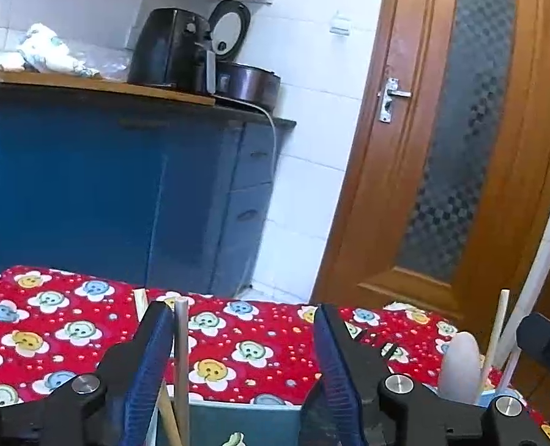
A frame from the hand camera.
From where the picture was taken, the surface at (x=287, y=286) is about 66.6 in away.
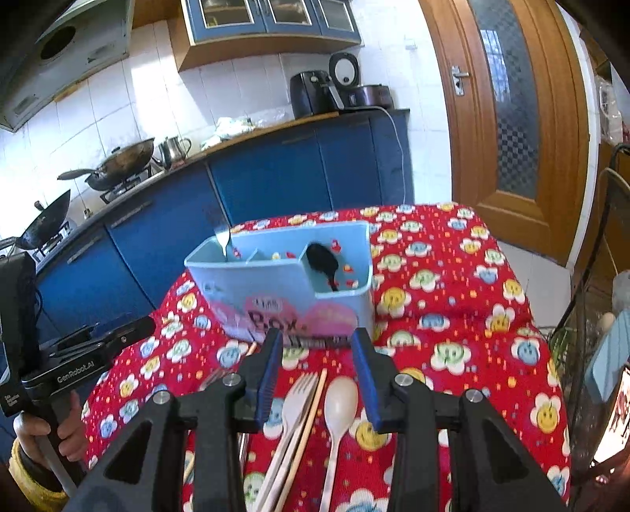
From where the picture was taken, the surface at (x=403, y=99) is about 45.2 in away.
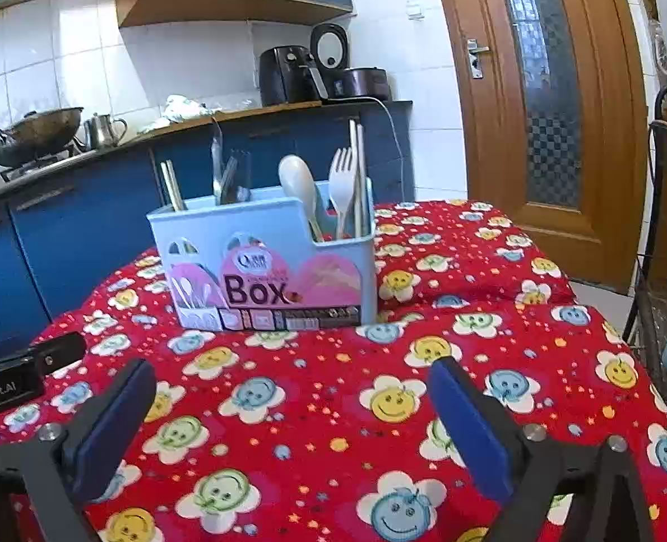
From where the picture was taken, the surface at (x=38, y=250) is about 21.7 in away.
